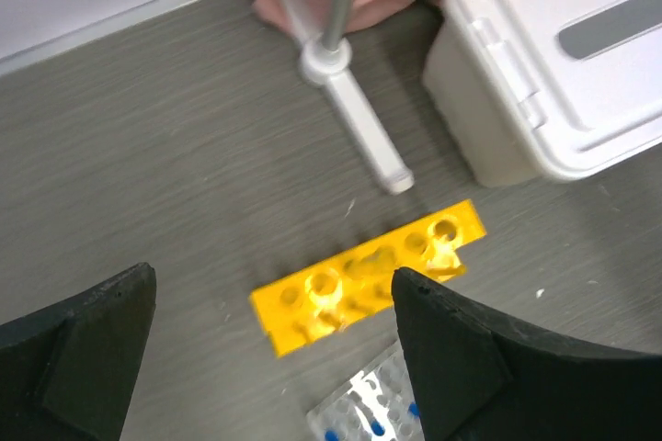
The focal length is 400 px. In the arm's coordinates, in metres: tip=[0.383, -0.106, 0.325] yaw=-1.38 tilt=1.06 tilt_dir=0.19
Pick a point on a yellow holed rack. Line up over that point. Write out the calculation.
Yellow holed rack: at (335, 293)
Where the gripper would land: (274, 287)
Error right in the image ≈ 0.055 m
Error up in the image ≈ -0.006 m
Image right, in the arm's axes = (cos(yaw), sin(yaw)) = (cos(-1.38), sin(-1.38)) = (0.190, -0.982)
Image up, in the arm's axes = (-sin(yaw), cos(yaw)) = (0.982, 0.190)
Move = error right × image right + error up × image up = 0.055 × (0.190, -0.982) + (-0.006) × (0.982, 0.190) = (0.005, -0.055) m
New position = tip + move = (0.383, -0.106) + (0.005, -0.055) = (0.388, -0.161) m
Length of the move = √(0.005² + (-0.055)²) = 0.055 m
Lined up before moving (within 0.02 m)? 0.055 ≥ 0.02, so no
